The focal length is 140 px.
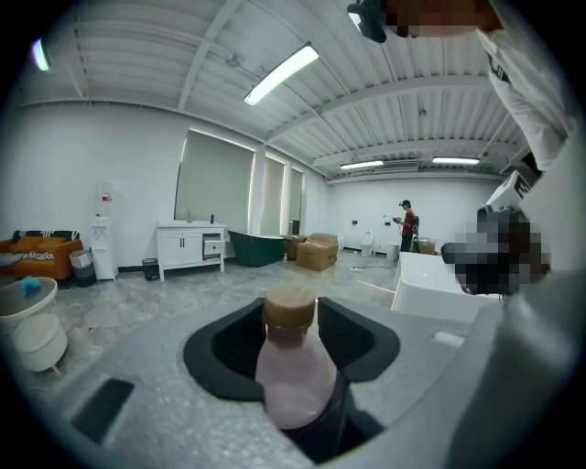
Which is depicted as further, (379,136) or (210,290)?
(379,136)

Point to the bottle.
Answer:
(295,376)

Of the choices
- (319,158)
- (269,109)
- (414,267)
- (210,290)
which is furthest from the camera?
(319,158)

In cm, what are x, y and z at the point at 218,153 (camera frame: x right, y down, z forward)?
(-152.3, -156.4, 241.7)

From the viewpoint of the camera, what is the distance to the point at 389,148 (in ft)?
8.52

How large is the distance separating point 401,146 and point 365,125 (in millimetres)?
1092

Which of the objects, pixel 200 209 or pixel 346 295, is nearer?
pixel 346 295

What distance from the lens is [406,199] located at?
353.1 centimetres

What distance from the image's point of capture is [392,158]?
3175 mm

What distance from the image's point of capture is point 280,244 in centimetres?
302.8

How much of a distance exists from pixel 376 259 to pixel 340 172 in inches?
128.61

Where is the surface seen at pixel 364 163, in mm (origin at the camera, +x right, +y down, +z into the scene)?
(1886, -1740, 3182)

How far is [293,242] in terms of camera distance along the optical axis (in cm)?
313.8

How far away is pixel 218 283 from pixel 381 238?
15.342 feet

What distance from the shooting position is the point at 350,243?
15.920 feet

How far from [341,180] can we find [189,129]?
4.62 meters

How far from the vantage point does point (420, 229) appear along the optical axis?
3293 millimetres

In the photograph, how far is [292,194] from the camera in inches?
166.30
